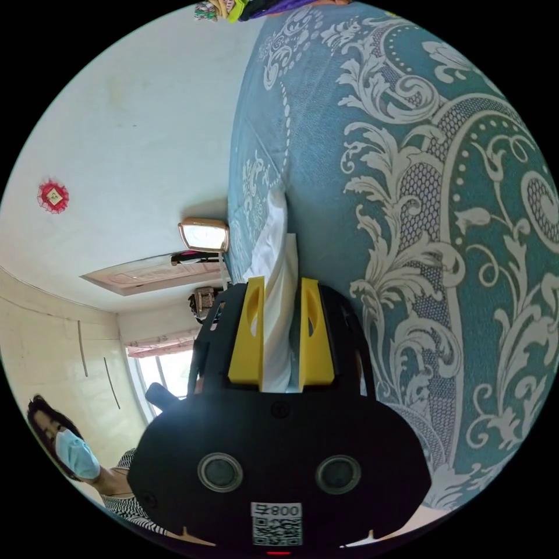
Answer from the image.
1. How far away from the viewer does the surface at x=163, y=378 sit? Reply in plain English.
Somewhere near 3.876 m.
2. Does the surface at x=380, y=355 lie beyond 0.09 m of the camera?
yes
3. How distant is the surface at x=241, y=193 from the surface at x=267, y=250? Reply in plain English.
Estimated: 0.524 m.
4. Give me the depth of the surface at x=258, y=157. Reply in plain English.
I'd estimate 0.447 m.
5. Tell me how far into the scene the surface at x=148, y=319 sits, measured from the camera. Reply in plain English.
Around 3.943 m.
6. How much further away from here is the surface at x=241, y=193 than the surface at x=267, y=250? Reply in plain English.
Depth difference is 0.317 m.
